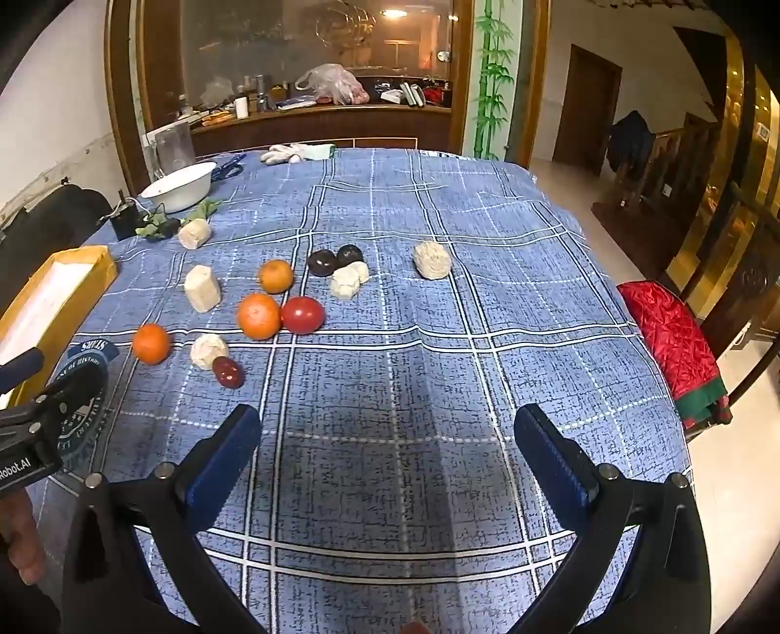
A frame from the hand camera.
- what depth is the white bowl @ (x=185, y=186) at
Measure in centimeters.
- 36.9 cm
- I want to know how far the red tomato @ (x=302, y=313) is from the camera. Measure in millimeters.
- 213 mm
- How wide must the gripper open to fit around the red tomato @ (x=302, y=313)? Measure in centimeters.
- 3.3 cm
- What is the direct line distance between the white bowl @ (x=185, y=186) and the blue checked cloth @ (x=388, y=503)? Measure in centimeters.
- 50.9 cm
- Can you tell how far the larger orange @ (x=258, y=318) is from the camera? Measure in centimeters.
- 20.6 cm
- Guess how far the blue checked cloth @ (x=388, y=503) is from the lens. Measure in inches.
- 5.6 in
